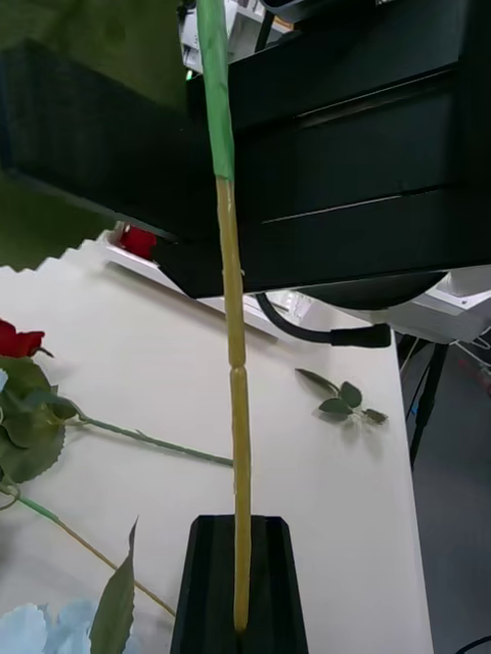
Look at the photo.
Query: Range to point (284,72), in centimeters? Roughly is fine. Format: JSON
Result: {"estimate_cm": 10}
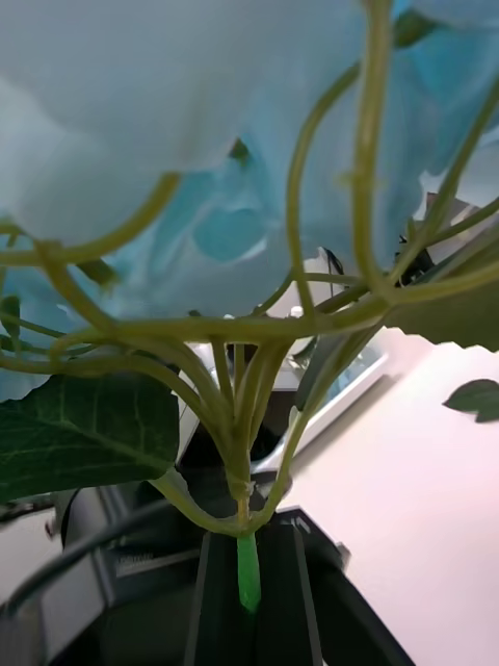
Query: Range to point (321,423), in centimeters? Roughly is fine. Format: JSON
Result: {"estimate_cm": 63}
